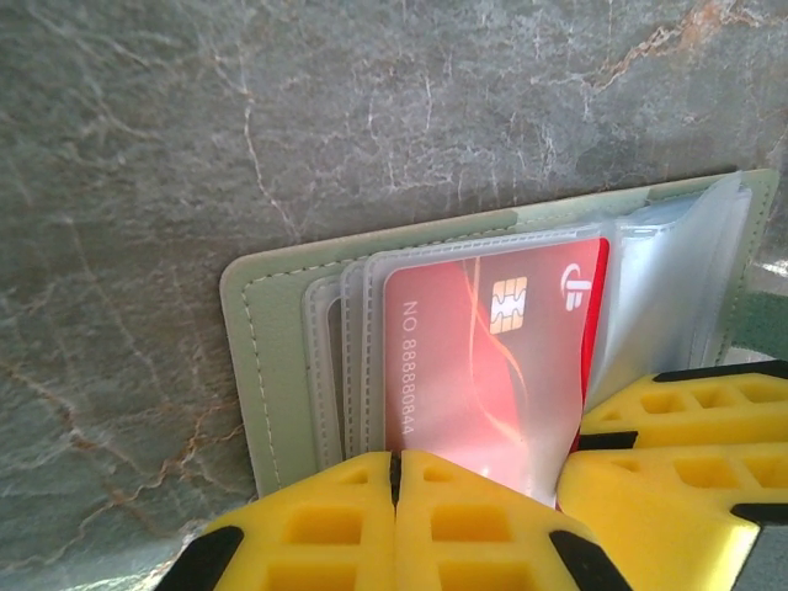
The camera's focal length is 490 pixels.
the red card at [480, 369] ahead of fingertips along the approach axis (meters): 0.010
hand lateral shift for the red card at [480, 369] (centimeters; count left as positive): -1.7
